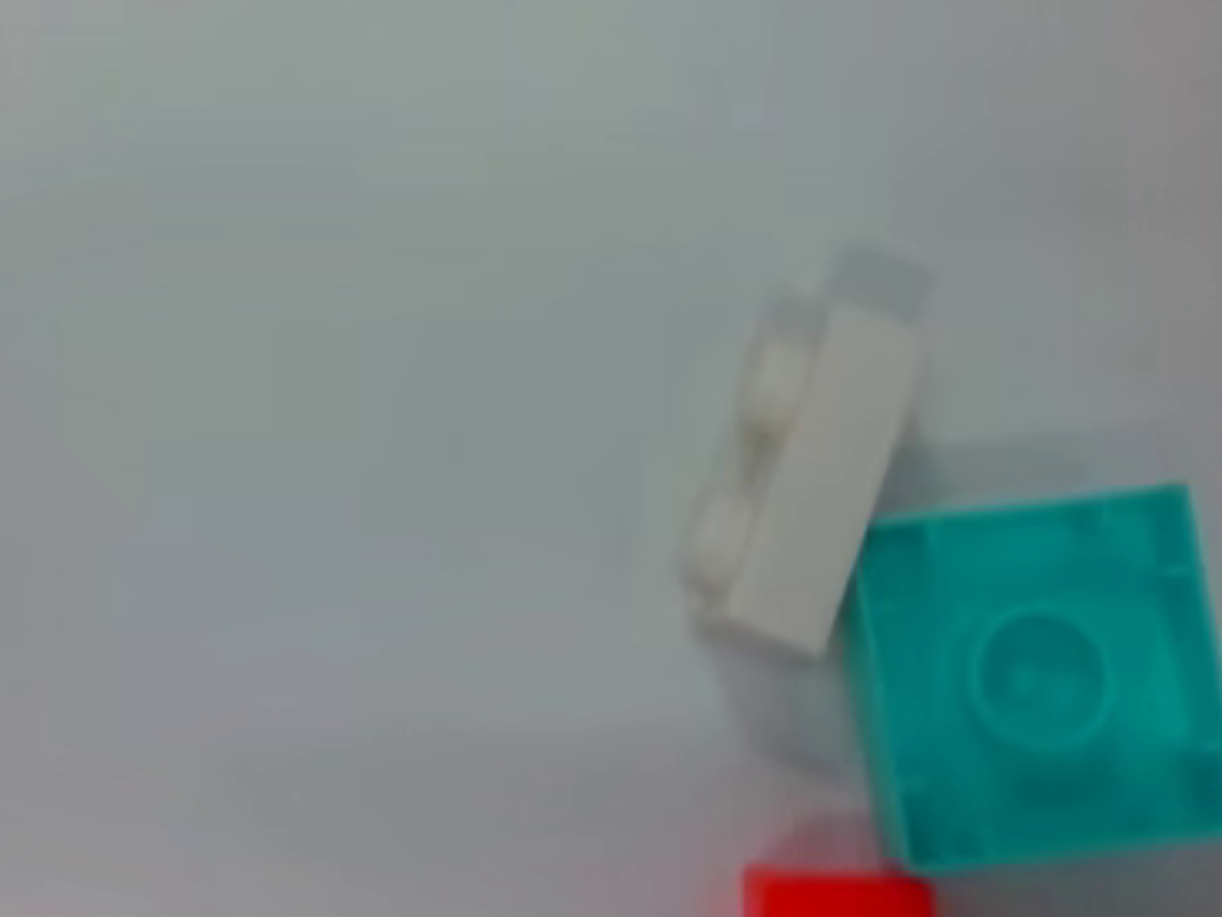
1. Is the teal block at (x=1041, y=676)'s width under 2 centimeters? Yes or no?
no
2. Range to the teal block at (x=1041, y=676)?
18.5 centimeters
